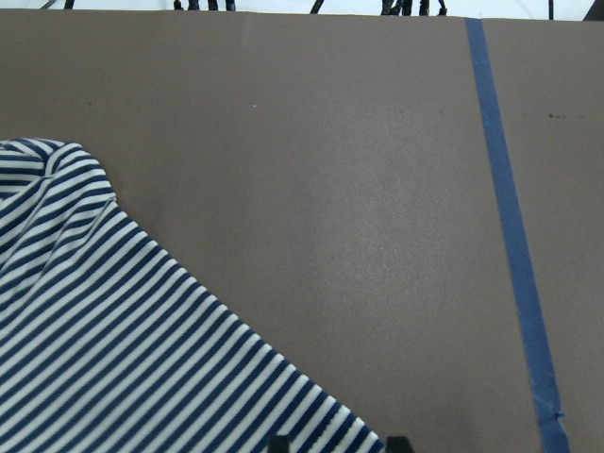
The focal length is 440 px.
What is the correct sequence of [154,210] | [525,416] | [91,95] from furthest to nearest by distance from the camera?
[91,95] > [154,210] > [525,416]

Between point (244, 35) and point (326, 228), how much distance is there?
139 mm

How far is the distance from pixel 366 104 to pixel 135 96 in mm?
127

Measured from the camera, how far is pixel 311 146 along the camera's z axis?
224 millimetres

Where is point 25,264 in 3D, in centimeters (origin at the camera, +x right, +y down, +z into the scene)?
(-11.8, 1.7, 18.5)

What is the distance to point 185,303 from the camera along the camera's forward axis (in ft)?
0.602

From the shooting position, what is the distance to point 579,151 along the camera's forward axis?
222 millimetres

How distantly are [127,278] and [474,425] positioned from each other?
151 mm

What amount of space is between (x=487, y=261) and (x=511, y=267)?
0.011m

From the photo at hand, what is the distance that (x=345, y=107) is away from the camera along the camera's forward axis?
23.6 cm

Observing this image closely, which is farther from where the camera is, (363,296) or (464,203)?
(464,203)

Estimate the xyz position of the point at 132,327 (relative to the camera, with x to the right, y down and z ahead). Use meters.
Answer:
(-0.070, 0.042, 0.179)

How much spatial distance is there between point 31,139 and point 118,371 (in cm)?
12.4

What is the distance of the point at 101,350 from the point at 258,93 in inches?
5.91

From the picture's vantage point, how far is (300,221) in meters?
0.203

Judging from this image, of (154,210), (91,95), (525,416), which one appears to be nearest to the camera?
(525,416)

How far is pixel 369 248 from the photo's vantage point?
19.7 centimetres

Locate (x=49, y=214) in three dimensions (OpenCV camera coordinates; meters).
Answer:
(-0.113, -0.005, 0.194)

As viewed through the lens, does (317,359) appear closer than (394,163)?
Yes

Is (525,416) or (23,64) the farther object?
(23,64)

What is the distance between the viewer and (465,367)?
172 mm

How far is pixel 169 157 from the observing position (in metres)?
0.221

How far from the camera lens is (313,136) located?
0.227 meters
